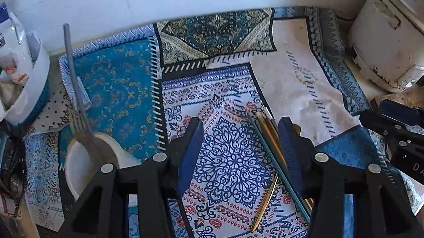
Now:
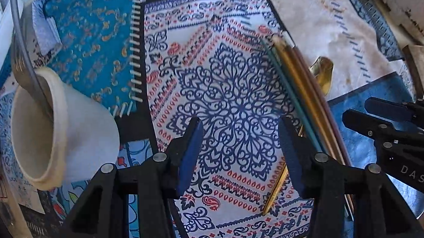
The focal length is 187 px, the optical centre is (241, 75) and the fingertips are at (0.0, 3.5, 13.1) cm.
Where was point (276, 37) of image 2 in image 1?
[259, 111]
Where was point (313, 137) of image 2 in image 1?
[286, 180]
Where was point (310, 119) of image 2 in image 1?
[283, 168]
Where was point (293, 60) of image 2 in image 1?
[270, 128]
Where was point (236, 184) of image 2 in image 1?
[232, 210]
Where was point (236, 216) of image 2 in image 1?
[233, 232]
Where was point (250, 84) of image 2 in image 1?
[240, 145]
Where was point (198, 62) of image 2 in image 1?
[205, 130]
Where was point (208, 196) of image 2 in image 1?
[213, 219]
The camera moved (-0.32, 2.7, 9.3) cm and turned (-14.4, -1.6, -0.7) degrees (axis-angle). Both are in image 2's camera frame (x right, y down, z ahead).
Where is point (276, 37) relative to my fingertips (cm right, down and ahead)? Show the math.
In image 1: (259, 111)
Lens distortion: too large to triangulate
Depth by eye ≈ 20.7 cm
Right of the camera ≈ 4.0 cm
Down from the camera ≈ -4.3 cm
From the fingertips = (right, down, depth) - fingertips = (4.0, -4.3, 20.7) - (0.0, 3.5, 13.1) = (4.0, -7.8, 7.6) cm
Would closing now pinch that exact spot? no
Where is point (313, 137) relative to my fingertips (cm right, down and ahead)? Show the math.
In image 1: (286, 180)
Lens distortion: large, but it mostly cancels out here
With the camera's turn undone = (286, 180) rotated by (14.4, 1.6, 0.7) degrees = (286, 126)
Parallax in x = 286 - 313 = -27 px
Pixels from centre = 286 - 241 = 45 px
Depth = (focal length · move right - pixels from centre · move ahead) / parallax = (187 · (-0.32) - 45 · 9.3) / (-27) = (-59.84 - 418.5) / (-27) = -478.34 / (-27) = 17.7 cm
Right of the camera ≈ 7.6 cm
Down from the camera ≈ 6.6 cm
From the fingertips = (right, down, depth) - fingertips = (7.6, 6.6, 17.7) - (0.0, 3.5, 13.1) = (7.6, 3.1, 4.6) cm
Would closing now pinch that exact spot? no
